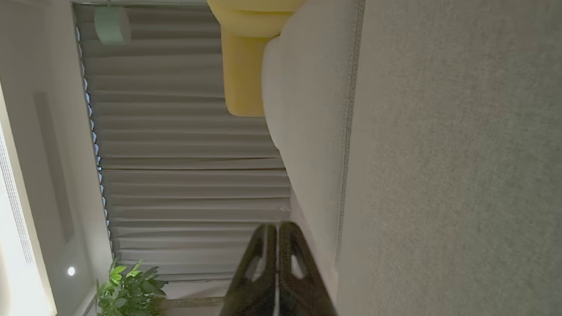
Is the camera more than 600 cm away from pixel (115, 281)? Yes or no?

No

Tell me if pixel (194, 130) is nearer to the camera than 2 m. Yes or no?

No

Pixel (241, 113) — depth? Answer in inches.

Approximately 122.8 in

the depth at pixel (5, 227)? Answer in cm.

Approximately 265.9 cm

